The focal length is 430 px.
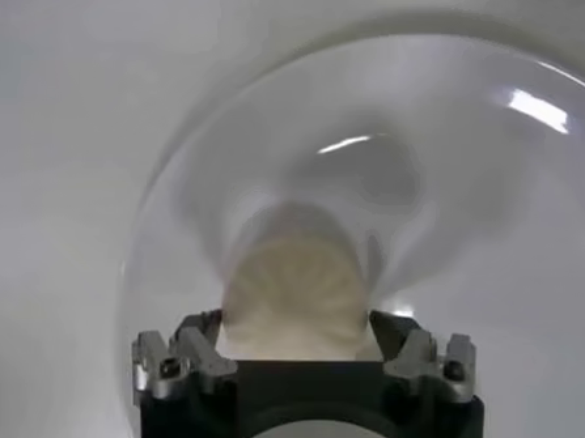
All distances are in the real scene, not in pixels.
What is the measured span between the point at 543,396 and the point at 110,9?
334 millimetres

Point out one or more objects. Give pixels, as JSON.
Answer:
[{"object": "cream-white pleated bun", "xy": [296, 293]}]

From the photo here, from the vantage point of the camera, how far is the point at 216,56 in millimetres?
246

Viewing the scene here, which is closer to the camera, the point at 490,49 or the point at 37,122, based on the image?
the point at 490,49

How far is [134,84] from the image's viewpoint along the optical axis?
249mm

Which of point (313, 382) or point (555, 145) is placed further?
point (555, 145)

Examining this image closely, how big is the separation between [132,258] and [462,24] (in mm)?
221

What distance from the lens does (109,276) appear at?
0.256m

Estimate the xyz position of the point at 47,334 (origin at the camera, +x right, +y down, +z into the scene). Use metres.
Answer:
(-0.153, 0.072, 0.260)

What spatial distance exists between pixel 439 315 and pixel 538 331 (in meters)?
0.054

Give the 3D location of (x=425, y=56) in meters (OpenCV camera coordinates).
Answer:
(0.066, -0.081, 0.215)

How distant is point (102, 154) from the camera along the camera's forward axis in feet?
0.828

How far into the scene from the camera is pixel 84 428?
0.262 meters

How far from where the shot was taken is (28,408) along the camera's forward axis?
0.864 feet

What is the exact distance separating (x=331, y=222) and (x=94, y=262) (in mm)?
145

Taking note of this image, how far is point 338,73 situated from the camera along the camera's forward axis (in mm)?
218

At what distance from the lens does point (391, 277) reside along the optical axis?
0.243 metres

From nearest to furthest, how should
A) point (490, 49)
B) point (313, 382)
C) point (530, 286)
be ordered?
point (313, 382), point (490, 49), point (530, 286)
